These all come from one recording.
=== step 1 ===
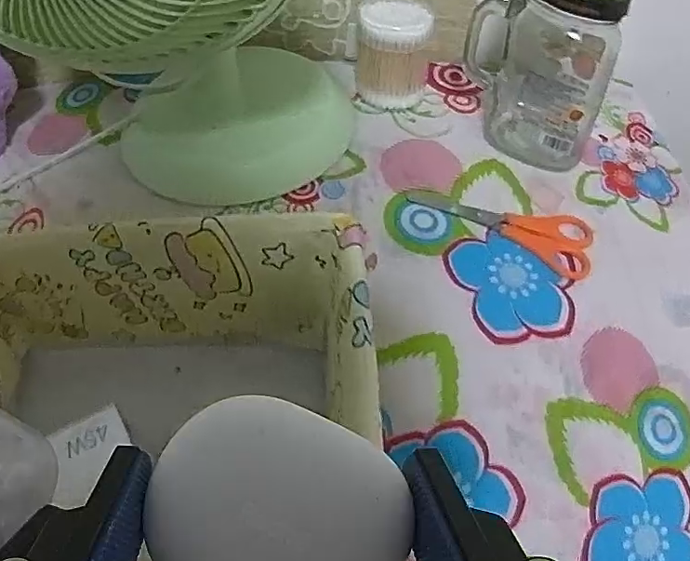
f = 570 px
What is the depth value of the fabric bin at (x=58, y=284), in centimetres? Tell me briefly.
Looks like 24.3 cm.
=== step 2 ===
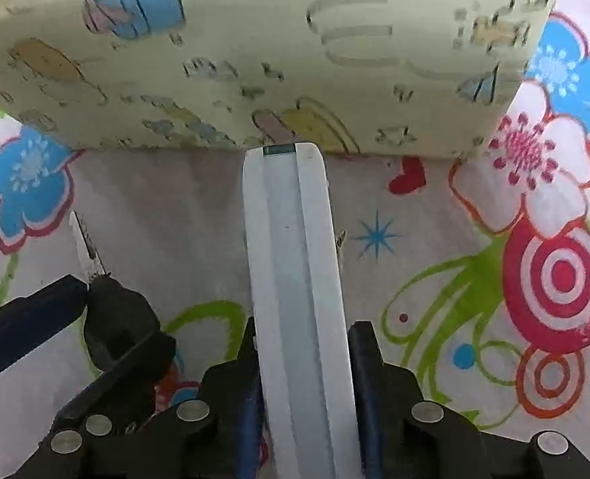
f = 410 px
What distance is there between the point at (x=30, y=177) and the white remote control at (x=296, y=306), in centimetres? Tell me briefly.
That's roughly 18.2 cm.
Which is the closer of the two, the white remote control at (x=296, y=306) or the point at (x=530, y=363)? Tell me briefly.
The white remote control at (x=296, y=306), I think.
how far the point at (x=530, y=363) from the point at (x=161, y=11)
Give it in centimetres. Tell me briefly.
The distance is about 15.9 cm.
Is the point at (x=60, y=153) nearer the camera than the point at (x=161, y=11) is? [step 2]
no
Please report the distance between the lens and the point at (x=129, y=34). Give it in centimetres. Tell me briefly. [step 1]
Its depth is about 23.1 cm.
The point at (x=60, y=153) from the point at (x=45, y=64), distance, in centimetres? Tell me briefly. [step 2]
~10.0 cm
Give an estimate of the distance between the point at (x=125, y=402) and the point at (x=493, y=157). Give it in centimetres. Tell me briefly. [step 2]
That's roughly 15.6 cm.
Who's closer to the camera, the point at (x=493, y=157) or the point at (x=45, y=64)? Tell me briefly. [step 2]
The point at (x=45, y=64) is nearer.
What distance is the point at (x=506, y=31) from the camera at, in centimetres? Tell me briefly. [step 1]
The depth is 34.3 cm.
